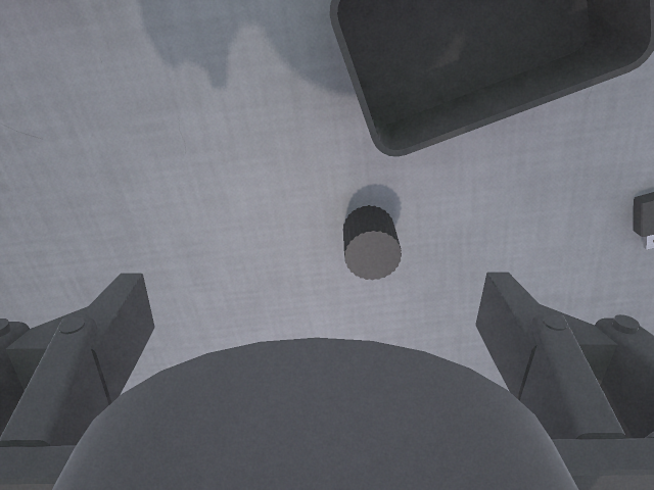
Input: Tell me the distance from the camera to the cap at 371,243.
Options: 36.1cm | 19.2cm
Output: 19.2cm
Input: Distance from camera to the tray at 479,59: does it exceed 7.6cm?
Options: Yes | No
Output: Yes
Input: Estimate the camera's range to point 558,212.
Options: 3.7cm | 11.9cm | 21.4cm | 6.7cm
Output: 21.4cm
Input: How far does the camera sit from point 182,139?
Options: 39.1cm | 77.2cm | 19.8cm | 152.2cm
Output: 19.8cm
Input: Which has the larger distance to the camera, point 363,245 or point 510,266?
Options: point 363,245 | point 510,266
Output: point 510,266
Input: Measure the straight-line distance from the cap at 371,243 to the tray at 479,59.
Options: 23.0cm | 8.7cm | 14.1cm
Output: 8.7cm
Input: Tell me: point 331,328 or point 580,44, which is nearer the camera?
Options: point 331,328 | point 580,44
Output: point 580,44
